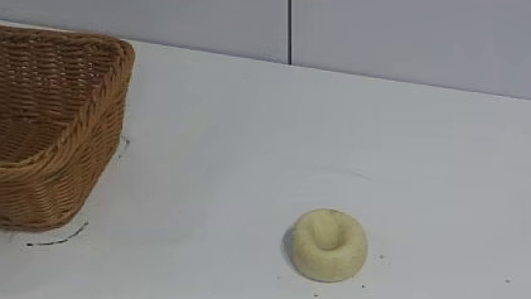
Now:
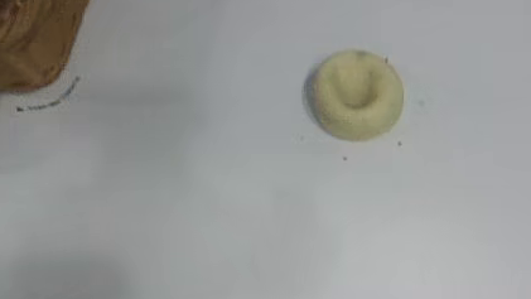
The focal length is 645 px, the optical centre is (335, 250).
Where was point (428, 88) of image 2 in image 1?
[388, 246]
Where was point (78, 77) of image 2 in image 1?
[87, 222]
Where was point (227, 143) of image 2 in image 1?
[213, 277]
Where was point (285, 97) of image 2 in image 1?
[267, 246]
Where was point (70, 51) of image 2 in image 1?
[83, 202]
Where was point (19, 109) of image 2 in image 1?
[29, 244]
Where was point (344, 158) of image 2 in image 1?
[316, 294]
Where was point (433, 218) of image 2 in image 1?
out of view
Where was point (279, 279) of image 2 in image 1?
out of view
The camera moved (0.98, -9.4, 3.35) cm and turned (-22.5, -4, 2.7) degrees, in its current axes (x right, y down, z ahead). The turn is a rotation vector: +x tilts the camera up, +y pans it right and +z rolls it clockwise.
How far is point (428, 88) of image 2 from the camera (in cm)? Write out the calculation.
Match in image 1: (388, 246)
Lens distortion: small
With the camera's turn undone = (388, 246) rotated by (22.5, 4, -2.7) degrees = (434, -27)
Disparity in y = -27 - 88 = -115 px
Pixels from centre = -27 - 250 = -277 px
Depth = (focal length * move down - pixels from centre * move ahead) / disparity = (645 * (-9.4) - (-277) * 3.35) / (-115) = (-6063 - (-927.95)) / (-115) = -5135.05 / (-115) = 44.7 cm
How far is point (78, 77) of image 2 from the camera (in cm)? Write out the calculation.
Match in image 1: (87, 222)
Lens distortion: small
With the camera's turn undone = (87, 222) rotated by (22.5, 4, -2.7) degrees = (109, -34)
Disparity in y = -34 - 77 = -111 px
Pixels from centre = -34 - 250 = -284 px
Depth = (focal length * move down - pixels from centre * move ahead) / disparity = (645 * (-9.4) - (-284) * 3.35) / (-111) = (-6063 - (-951.4)) / (-111) = -5111.6 / (-111) = 46.1 cm
